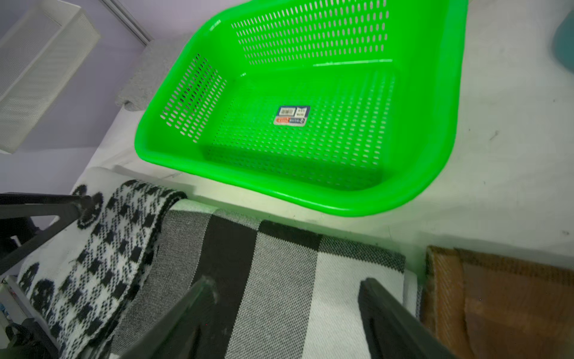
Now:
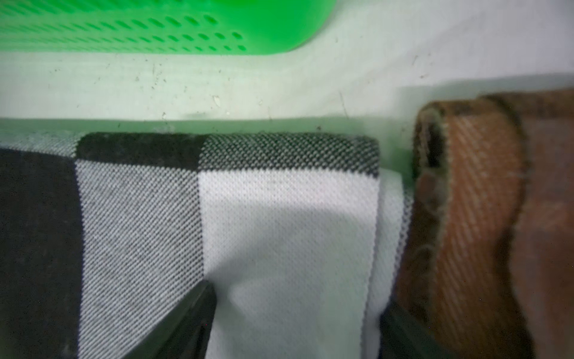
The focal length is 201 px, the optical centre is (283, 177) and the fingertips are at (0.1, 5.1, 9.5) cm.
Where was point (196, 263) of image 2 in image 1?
[308, 297]
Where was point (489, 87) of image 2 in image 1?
[460, 243]
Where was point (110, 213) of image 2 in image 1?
[267, 260]
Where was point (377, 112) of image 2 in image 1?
[407, 241]
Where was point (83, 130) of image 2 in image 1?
[260, 217]
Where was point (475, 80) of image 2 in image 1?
[458, 238]
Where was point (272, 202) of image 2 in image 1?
[352, 274]
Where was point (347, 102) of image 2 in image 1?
[392, 232]
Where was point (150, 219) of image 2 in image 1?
[287, 269]
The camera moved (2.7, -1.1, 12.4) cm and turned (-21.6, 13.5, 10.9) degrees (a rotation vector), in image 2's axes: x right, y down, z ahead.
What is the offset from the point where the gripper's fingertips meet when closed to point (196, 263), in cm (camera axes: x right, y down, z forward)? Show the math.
Same point in image 1: (308, 297)
Lens distortion: small
Without the rotation = (308, 297) rotated by (21.6, -13.5, -10.9) degrees = (273, 208)
Shift in x = 273 − 196 = 77 px
Pixels from centre = 273 − 283 = -10 px
Depth = (focal length × move right − pixels from centre × move ahead) / shift = (201 × 2.7 − (-10) × 12.4) / 77 = (542.7 − (-124)) / 77 = 666.7 / 77 = 8.7 cm
Right of the camera ≈ -3.7 cm
Down from the camera ≈ 3.5 cm
Offset = (right, down, depth) − fingertips = (-3.7, 3.5, 8.7) − (0.1, 5.1, 9.5) = (-3.8, -1.6, -0.8) cm
Between the fingers? maybe
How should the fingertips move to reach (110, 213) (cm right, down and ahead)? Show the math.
Same point in image 1: (267, 260)
Lens distortion: small
Without the rotation = (267, 260) rotated by (21.6, -13.5, -10.9) degrees = (229, 187)
Shift in x = 229 − 110 = 119 px
Pixels from centre = 229 − 283 = -54 px
Depth = (focal length × move right − pixels from centre × move ahead) / shift = (201 × 2.7 − (-54) × 12.4) / 119 = (542.7 − (-669.6)) / 119 = 1212.3 / 119 = 10.2 cm
Right of the camera = (x − centre x) × depth / focal length = (110 − 283) × 10.2 / 201 = -8.8 cm
Down from the camera = (y − centre y) × depth / focal length = (213 − 177) × 10.2 / 201 = 1.8 cm
Offset = (right, down, depth) − fingertips = (-8.8, 1.8, 10.2) − (0.1, 5.1, 9.5) = (-8.9, -3.3, 0.7) cm
Between the fingers? no
